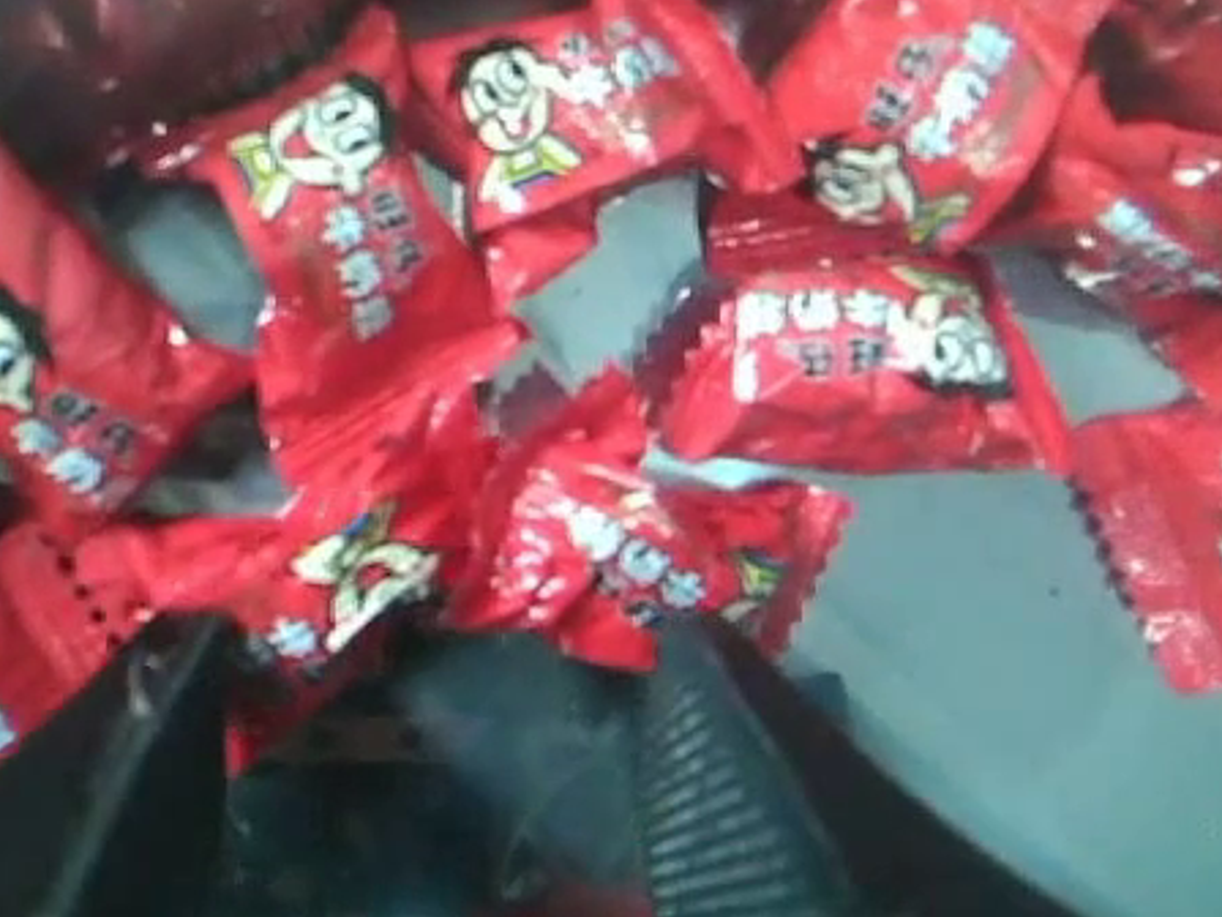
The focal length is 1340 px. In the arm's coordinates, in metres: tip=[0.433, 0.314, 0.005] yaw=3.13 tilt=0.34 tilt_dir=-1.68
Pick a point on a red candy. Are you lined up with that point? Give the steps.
Red candy: at (920, 96)
Going straight down, the gripper lands at: (438, 667)
Error right in the picture ≈ 0.045 m
Error up in the picture ≈ 0.059 m
Picture right, in the arm's axes = (cos(yaw), sin(yaw)) = (cos(3.13), sin(3.13)) = (-1.000, 0.012)
Picture up, in the arm's axes = (-sin(yaw), cos(yaw)) = (-0.012, -1.000)
Move = error right × picture right + error up × picture up = 0.045 × (-1.000, 0.012) + 0.059 × (-0.012, -1.000) = (-0.046, -0.058) m
Target = tip + move = (0.433, 0.314) + (-0.046, -0.058) = (0.387, 0.256) m
Distance to move = √((-0.046)² + (-0.058)²) = 0.074 m
Lined up (within 0.02 m)? 0.074 ≥ 0.02, so no
